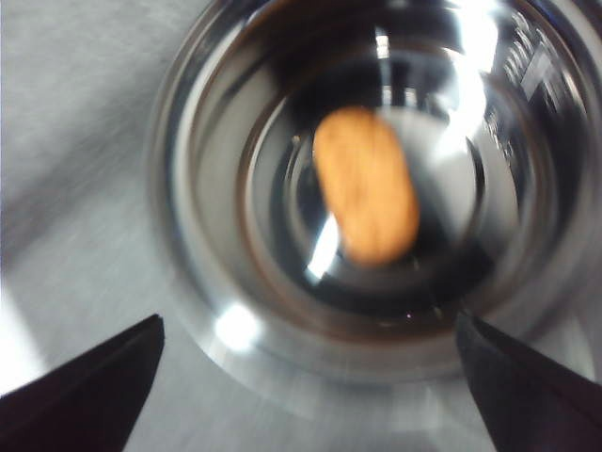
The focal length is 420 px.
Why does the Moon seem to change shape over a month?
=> As the Moon orbits Earth, we see different amounts of its sunlit side.
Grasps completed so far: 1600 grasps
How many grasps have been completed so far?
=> So far, 1600 grasps have been completed.
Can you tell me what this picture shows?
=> A slightly blurry view looks down into a shiny metal bowl holding a single orange-brown, oblong object, with dark gripper fingers at the lower edges and a grey surface beneath.
Need depth of the potato at (366,183) from the camera. Use cm.
=> about 23.8 centimeters
Of pixel (348,80) and pixel (356,136), is the latter farther from the camera?
=> no
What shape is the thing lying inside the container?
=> It is oblong with rounded ends, a bit like a stubby capsule.
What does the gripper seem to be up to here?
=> It seems to be either picking something up from a bowl or having just placed it there.
